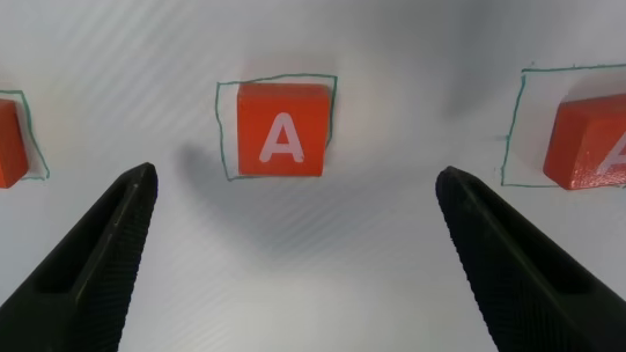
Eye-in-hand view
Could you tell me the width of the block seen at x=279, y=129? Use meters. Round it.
Around 0.03 meters.
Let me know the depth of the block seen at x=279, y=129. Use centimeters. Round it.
Around 12 centimeters.
